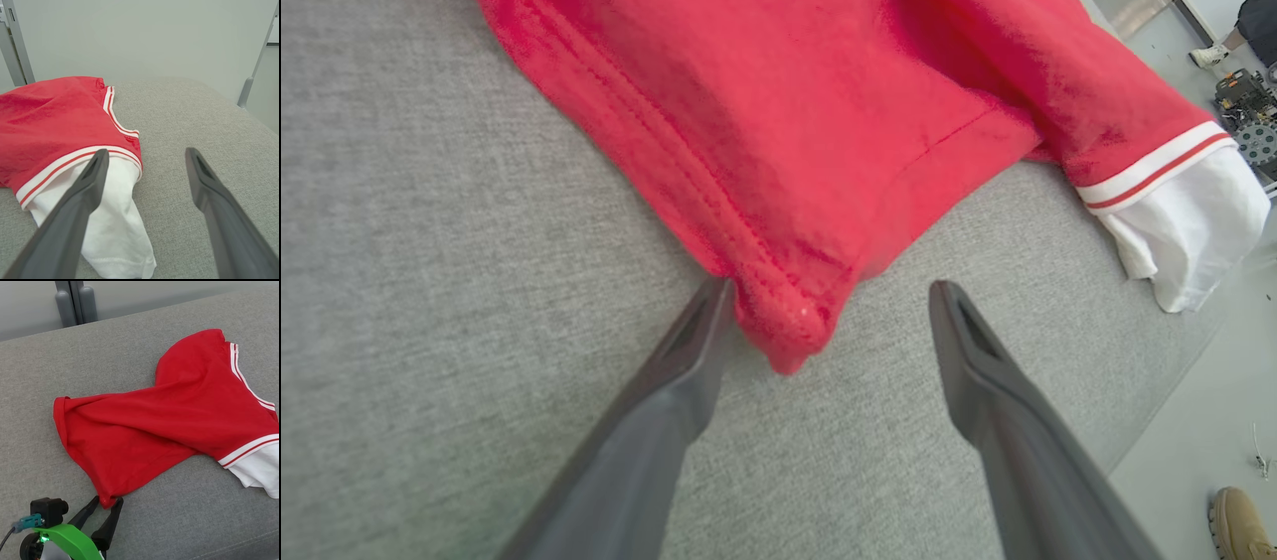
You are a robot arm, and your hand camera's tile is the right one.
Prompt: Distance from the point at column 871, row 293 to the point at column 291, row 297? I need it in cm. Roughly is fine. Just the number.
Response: 13

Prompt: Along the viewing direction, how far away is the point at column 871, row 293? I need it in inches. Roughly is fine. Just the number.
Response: 6

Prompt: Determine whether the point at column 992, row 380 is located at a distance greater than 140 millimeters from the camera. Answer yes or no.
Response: no

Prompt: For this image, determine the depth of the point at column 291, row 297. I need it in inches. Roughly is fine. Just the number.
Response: 3

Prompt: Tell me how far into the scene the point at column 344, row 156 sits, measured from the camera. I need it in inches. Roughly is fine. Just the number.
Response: 4

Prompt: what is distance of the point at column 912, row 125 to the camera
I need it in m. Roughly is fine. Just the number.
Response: 0.17

